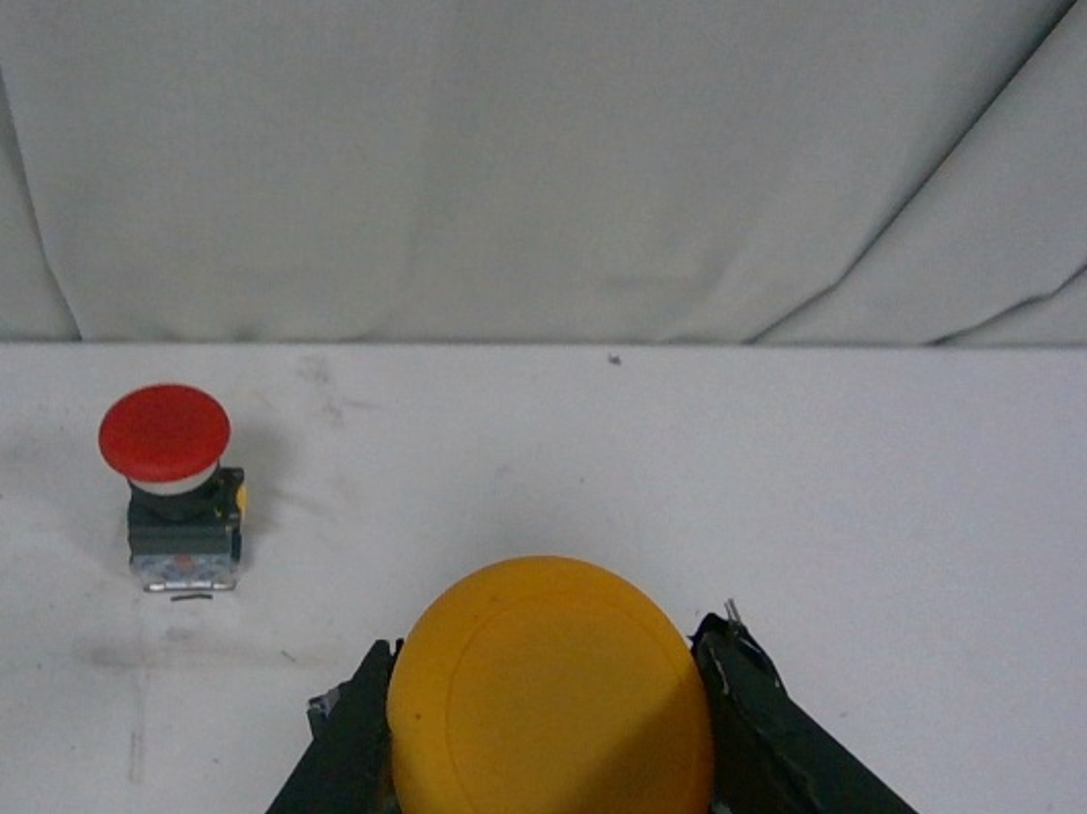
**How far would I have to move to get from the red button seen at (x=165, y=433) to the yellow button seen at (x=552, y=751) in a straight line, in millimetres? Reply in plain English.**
The distance from the red button seen at (x=165, y=433) to the yellow button seen at (x=552, y=751) is 195 mm.

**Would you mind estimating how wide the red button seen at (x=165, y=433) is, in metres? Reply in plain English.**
The estimated width of the red button seen at (x=165, y=433) is 0.038 m.

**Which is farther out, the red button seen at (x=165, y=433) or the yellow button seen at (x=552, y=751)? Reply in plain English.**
As for the red button seen at (x=165, y=433) and the yellow button seen at (x=552, y=751), the farther away is the red button.

